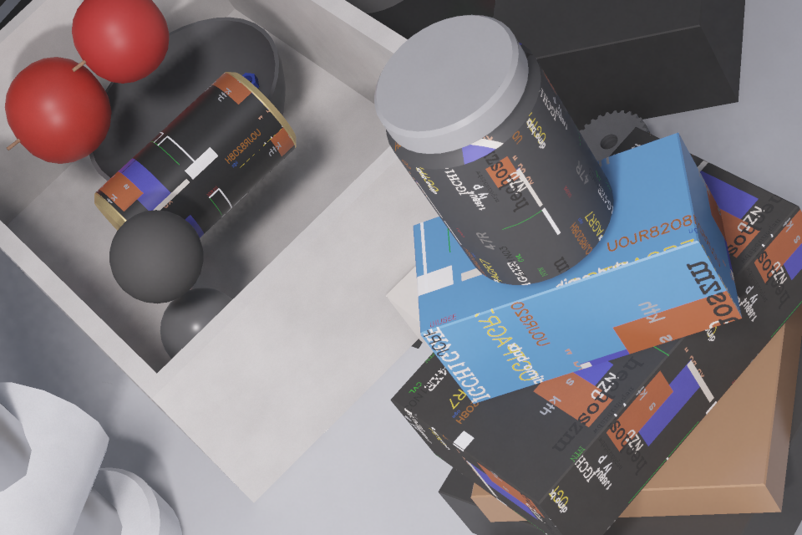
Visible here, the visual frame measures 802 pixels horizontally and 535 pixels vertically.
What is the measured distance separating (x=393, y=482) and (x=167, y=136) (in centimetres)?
26.7

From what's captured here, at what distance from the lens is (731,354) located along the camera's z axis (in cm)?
100.1

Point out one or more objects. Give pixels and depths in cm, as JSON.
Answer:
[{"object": "ball", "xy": [156, 257], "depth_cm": 121.1}, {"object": "box", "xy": [597, 300], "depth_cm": 94.7}]

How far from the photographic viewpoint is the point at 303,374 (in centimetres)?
120.8

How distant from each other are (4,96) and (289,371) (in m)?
0.369

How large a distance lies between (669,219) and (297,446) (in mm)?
375

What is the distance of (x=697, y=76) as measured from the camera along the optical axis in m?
1.234

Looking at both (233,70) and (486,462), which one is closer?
(486,462)

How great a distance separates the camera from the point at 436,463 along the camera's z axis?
1.188m

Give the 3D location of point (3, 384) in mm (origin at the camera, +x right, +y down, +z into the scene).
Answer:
(-228, 67, 1169)

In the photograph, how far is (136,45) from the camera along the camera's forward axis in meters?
1.342

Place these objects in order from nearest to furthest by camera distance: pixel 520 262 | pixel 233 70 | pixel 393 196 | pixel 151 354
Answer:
pixel 520 262, pixel 393 196, pixel 151 354, pixel 233 70

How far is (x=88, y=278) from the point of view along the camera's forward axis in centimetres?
141.4

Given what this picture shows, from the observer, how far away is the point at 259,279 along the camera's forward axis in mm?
1165

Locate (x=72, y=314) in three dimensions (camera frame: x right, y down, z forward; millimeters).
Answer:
(-196, 28, 1219)

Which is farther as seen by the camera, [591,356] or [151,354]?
[151,354]

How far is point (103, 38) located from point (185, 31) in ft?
0.363

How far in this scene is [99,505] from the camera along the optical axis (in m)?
1.202
